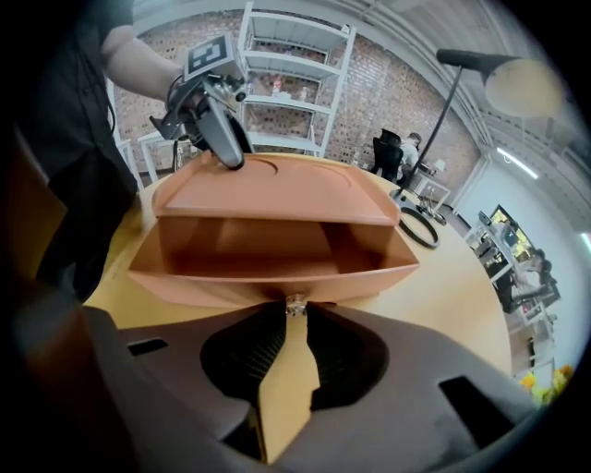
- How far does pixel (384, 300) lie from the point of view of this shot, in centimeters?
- 15.9 cm
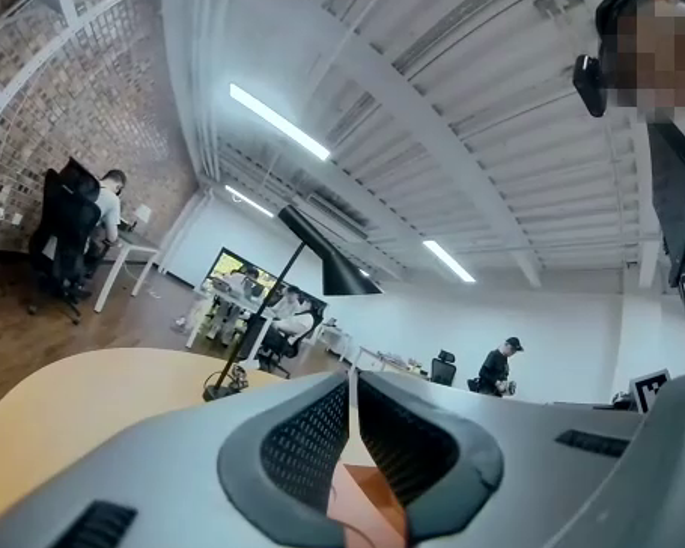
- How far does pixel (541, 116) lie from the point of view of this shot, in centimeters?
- 122.1 cm
